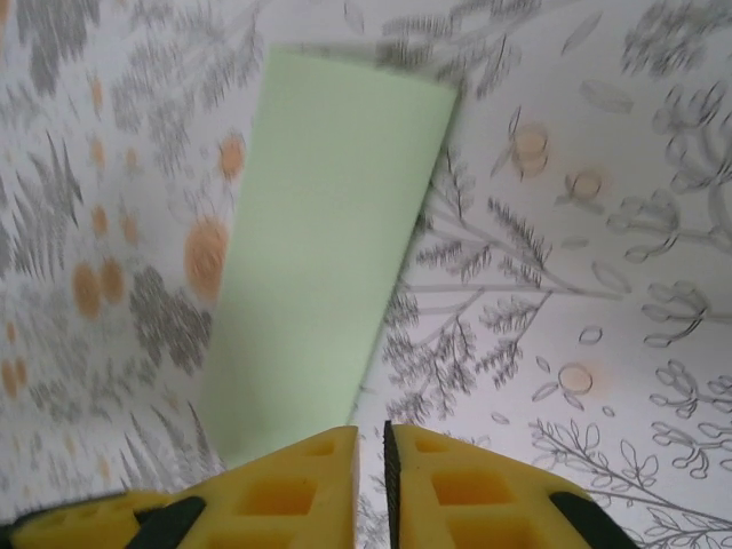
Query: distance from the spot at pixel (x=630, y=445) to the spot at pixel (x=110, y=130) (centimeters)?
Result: Roughly 30.2 centimeters.
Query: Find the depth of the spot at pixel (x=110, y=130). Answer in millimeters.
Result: Roughly 267 millimeters.
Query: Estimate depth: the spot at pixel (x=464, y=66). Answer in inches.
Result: Roughly 5.4 inches.
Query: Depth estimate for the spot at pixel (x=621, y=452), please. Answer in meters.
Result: Roughly 0.123 meters.
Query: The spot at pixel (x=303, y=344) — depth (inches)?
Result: Roughly 7.5 inches.
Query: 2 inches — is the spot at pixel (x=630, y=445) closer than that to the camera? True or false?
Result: False.
